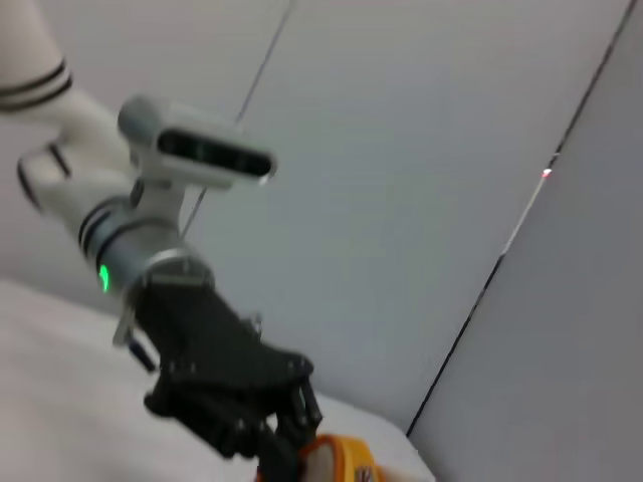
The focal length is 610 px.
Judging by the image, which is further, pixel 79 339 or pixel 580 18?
pixel 580 18

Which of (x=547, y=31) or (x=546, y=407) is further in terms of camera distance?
(x=547, y=31)

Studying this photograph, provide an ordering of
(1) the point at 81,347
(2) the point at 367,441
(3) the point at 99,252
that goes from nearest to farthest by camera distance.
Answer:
1. (3) the point at 99,252
2. (1) the point at 81,347
3. (2) the point at 367,441

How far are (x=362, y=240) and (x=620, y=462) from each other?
404 millimetres

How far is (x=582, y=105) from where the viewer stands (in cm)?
87.5

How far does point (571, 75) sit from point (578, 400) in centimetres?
45.3

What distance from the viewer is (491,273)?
0.884 m

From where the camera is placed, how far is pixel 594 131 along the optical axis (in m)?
0.831

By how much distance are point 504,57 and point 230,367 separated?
666mm

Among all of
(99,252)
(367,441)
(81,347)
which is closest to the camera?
(99,252)

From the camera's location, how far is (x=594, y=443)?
2.050ft

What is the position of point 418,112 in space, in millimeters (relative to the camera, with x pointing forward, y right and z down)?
(821, 121, -175)

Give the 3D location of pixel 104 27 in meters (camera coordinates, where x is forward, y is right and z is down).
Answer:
(0.719, -0.261, -0.252)

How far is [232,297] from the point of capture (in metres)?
0.823

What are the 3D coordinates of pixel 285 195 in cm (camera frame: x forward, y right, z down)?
(80.7, -5.6, -6.3)

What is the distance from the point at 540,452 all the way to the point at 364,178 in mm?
397

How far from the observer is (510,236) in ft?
2.886

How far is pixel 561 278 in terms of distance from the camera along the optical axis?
76.6cm

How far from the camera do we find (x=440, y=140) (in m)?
0.835

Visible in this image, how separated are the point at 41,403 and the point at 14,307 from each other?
18.2cm

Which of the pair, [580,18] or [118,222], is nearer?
[118,222]

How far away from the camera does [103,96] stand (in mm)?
735
